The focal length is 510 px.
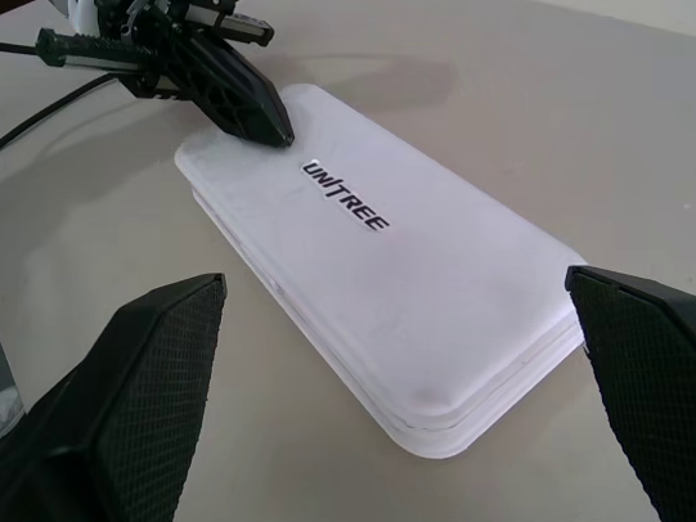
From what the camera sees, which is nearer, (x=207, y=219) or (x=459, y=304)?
(x=459, y=304)

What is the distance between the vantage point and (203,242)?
24.7 cm

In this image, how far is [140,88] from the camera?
25.8 cm

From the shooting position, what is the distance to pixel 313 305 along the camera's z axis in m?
0.18

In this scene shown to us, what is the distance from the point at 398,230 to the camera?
202 mm

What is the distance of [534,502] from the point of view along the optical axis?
14.1 cm

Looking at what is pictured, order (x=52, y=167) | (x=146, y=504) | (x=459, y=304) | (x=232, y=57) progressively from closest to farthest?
(x=146, y=504) → (x=459, y=304) → (x=232, y=57) → (x=52, y=167)

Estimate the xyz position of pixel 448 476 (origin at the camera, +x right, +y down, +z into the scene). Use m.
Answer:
(0.031, 0.066, 0.155)

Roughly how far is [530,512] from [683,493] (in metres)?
0.08

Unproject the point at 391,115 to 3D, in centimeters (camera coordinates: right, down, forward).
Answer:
(2.5, -8.4, 28.7)

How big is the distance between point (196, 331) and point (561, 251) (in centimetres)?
14.0

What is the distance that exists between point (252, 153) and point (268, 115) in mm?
27

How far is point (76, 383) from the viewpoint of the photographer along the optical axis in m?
0.06

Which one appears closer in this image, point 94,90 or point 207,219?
point 207,219

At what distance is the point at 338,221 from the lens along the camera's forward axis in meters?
0.21

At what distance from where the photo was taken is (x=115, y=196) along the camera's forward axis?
11.14 inches

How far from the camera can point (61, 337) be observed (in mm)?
228

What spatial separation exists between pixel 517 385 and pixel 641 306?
9.3cm

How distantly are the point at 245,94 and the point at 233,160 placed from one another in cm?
3.5

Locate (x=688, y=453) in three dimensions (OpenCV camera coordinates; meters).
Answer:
(0.045, 0.025, 0.066)

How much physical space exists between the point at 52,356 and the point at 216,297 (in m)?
0.16

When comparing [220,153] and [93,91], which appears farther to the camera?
[93,91]

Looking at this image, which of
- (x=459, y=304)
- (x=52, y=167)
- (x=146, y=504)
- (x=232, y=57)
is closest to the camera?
(x=146, y=504)
